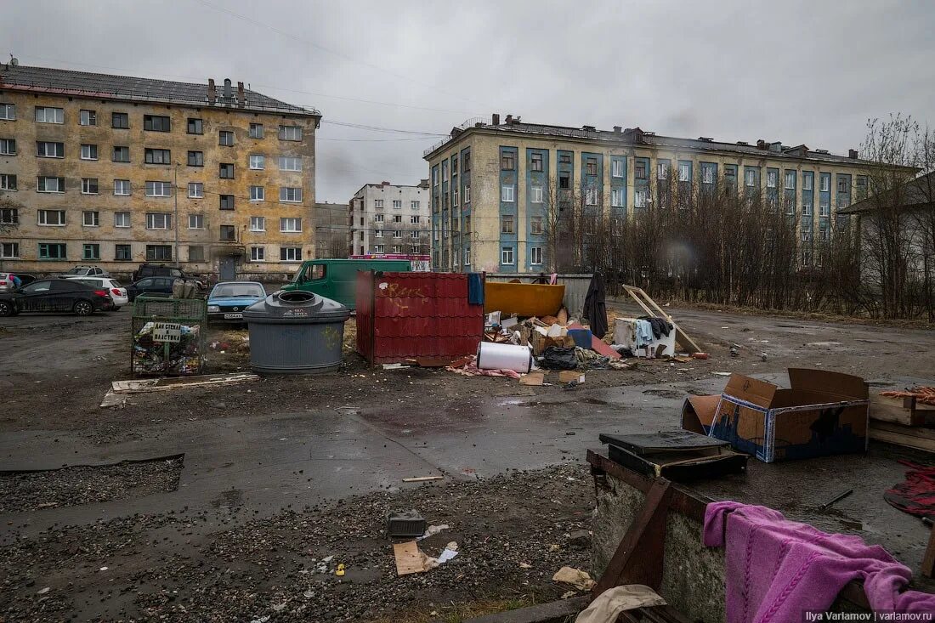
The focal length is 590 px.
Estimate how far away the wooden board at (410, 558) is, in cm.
383.8
